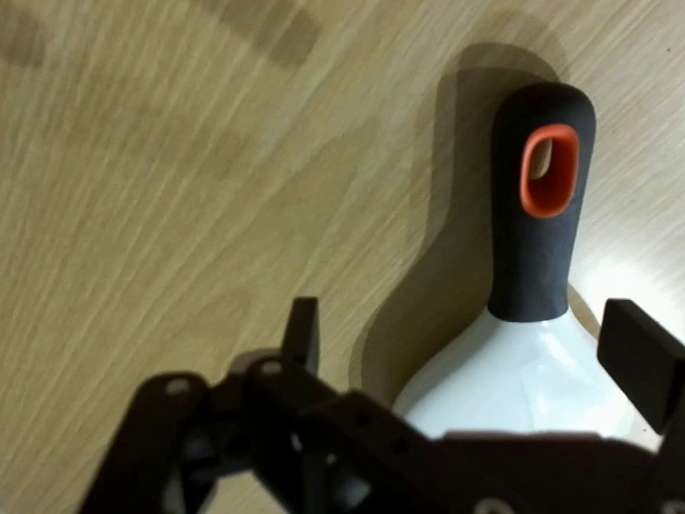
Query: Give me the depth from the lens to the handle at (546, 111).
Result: Roughly 18.1 cm from the viewpoint.
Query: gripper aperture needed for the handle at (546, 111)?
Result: It's about 3.3 cm across.
